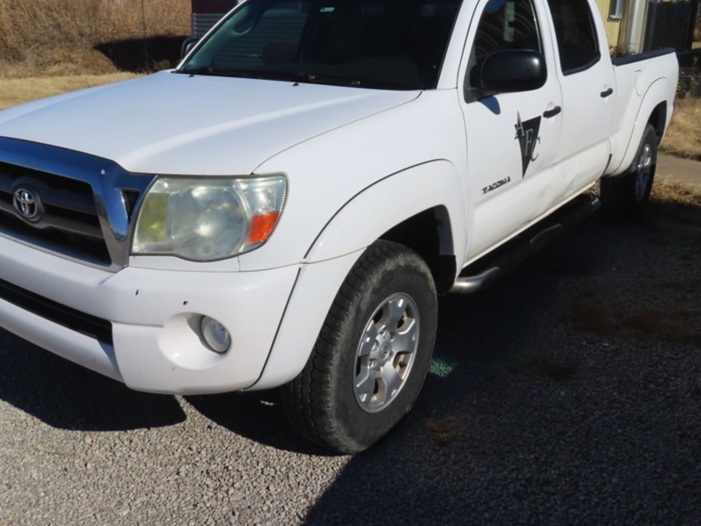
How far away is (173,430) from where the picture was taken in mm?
3198

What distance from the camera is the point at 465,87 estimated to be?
11.0 feet

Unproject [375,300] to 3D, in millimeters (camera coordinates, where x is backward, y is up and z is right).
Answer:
(-2745, -136, 91)

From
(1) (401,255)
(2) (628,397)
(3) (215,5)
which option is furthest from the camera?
(3) (215,5)

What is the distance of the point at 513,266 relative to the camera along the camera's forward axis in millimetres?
3858

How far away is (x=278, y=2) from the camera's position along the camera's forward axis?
431 cm

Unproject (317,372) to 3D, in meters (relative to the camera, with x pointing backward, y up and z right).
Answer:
(-2.64, -0.38, -0.11)

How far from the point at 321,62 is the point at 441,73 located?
29.6 inches

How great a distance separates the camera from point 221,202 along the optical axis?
2.40 metres

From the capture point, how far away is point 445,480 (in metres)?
2.90

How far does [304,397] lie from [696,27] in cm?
4438

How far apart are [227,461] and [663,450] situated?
175cm

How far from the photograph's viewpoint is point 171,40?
21404mm

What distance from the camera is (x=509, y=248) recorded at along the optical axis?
4.04 m

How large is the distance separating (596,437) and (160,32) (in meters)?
20.9

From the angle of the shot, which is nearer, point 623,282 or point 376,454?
point 376,454

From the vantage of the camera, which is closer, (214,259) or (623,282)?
(214,259)

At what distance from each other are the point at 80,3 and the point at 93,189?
20.0m

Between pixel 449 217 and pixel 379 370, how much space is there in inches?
27.3

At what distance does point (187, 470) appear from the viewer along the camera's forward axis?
294cm

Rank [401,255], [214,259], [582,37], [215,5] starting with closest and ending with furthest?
[214,259], [401,255], [582,37], [215,5]

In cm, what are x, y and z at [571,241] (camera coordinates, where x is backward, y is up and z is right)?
(-586, 17, 171)

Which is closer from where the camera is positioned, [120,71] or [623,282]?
[623,282]
